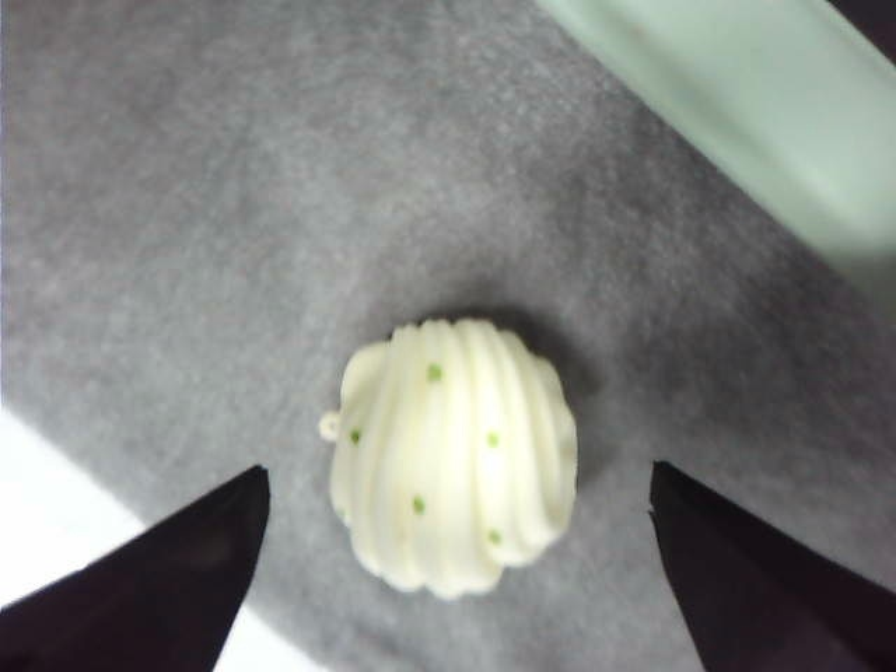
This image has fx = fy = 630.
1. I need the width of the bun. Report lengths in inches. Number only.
2.1
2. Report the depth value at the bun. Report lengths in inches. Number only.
4.7
